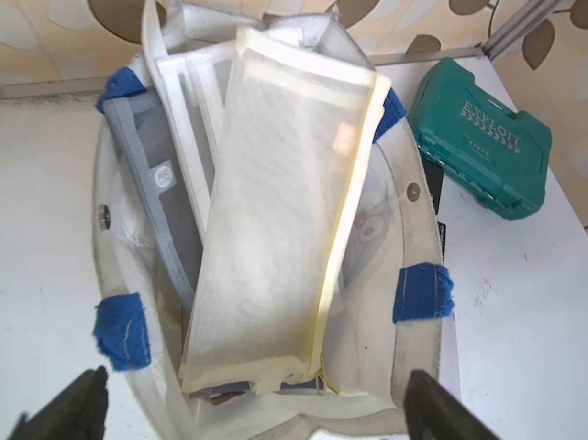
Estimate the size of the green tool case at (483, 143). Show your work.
True span ≈ 24.4 cm
Edge pixels: (416, 95), (544, 186)
Span in the image = √((544 - 416)² + (186 - 95)²) = 157 px
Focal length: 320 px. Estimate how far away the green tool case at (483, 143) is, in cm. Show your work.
Distance = focal length · true span / span in the image = 320 · 24.4 / 157 = 49.7 cm
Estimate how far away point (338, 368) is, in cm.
26.3
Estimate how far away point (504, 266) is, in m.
0.51
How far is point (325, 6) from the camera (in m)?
0.48
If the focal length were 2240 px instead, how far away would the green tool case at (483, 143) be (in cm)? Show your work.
Distance = focal length · true span / span in the image = 2240 · 24.4 / 157 = 348.1 cm
